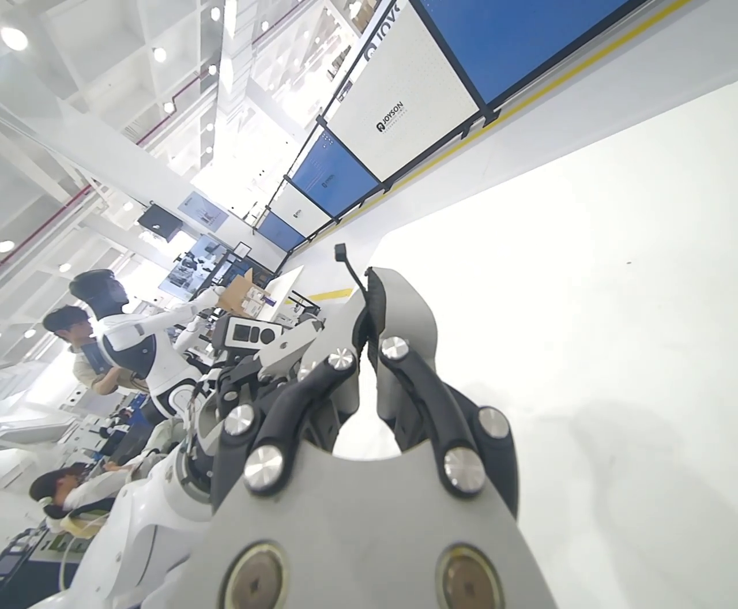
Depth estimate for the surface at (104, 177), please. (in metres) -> 2.786 m
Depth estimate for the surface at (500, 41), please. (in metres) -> 1.715 m
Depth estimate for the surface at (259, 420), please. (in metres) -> 0.070 m
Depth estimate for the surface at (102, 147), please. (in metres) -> 2.761 m
